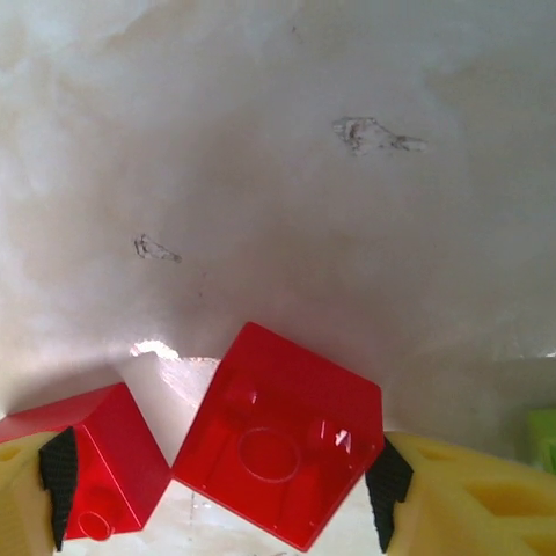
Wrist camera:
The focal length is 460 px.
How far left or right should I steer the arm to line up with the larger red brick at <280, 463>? Right: 0.5 in.
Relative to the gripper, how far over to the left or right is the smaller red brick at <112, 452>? Left: 1.0 in.
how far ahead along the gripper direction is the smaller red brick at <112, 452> 0.5 in.
